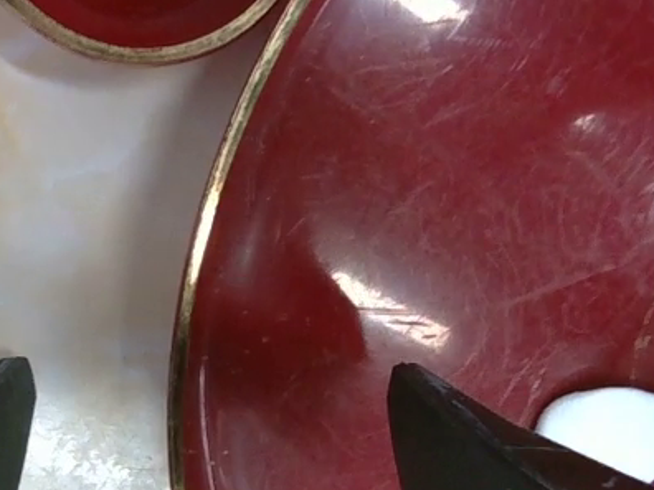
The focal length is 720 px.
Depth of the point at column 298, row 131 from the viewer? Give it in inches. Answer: Roughly 5.7 in
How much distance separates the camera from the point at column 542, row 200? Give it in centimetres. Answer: Roughly 16.7 cm
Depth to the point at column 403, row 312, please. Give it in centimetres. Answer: Roughly 16.4 cm
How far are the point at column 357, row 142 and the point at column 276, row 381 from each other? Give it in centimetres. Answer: Roughly 5.4 cm
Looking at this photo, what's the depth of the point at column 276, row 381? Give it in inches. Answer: Roughly 6.2 in
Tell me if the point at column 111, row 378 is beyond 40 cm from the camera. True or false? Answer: False
